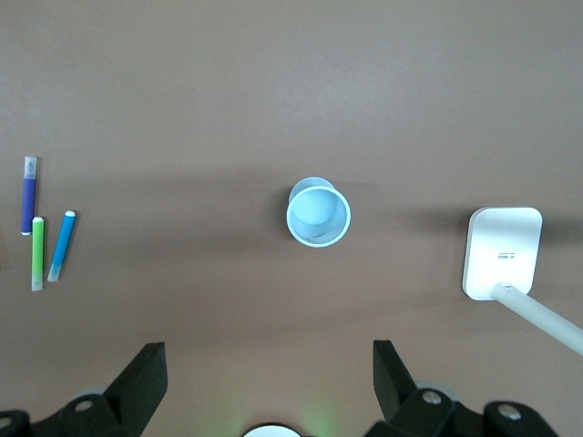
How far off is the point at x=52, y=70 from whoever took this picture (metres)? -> 0.530 m
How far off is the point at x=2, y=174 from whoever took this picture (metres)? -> 0.566 m
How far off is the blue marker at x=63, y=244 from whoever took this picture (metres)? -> 0.586 m
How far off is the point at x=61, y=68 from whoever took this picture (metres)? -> 0.529 m
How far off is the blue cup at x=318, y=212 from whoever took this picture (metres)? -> 0.584 m
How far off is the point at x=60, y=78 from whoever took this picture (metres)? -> 0.533 m
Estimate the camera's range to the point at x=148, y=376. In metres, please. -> 0.131 m
